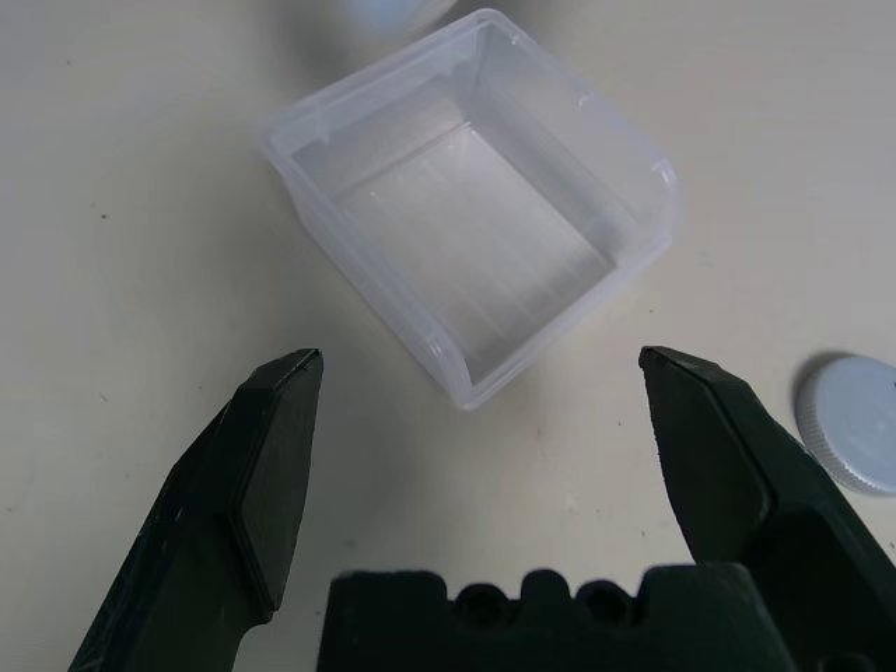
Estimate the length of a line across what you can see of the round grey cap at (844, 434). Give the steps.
Physical size ~ 4.7 cm
Endpoints: (844, 353), (844, 485)
Size in pixels = 485 - 353 = 132 px
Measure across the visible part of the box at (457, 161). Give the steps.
Physical size ~ 11.8 cm
Endpoints: (375, 63), (585, 313)
Size in pixels = sqrt((585 - 375)**2 + (313 - 63)**2) = 326 px
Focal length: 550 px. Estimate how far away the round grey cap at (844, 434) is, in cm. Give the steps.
Distance = focal length * physical size / size in pixels = 550 * 4.7 / 132 = 19.6 cm
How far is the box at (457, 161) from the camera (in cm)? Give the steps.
Distance = focal length * physical size / size in pixels = 550 * 11.8 / 326 = 19.9 cm
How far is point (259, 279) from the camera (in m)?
0.192
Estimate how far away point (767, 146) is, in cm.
24.1
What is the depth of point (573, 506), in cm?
17.1
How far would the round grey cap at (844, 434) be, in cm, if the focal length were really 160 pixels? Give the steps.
Distance = focal length * physical size / size in pixels = 160 * 4.7 / 132 = 5.7 cm
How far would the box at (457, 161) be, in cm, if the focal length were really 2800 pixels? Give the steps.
Distance = focal length * physical size / size in pixels = 2800 * 11.8 / 326 = 101.3 cm
